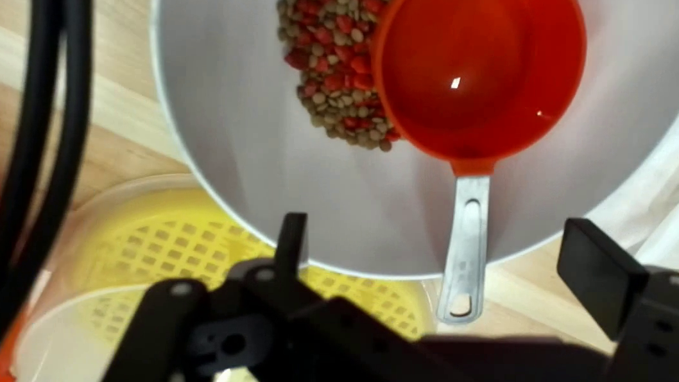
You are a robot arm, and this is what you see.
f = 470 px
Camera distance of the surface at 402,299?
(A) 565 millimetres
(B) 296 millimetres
B
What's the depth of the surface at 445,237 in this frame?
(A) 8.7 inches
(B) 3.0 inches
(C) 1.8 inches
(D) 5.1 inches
A
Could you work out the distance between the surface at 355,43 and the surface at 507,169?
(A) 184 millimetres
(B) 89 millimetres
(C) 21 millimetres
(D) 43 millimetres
B
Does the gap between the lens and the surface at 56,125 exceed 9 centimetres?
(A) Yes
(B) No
A
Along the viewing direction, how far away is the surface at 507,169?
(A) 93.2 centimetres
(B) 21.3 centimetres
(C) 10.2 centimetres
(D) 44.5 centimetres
B
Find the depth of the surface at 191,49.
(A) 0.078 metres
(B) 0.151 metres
B
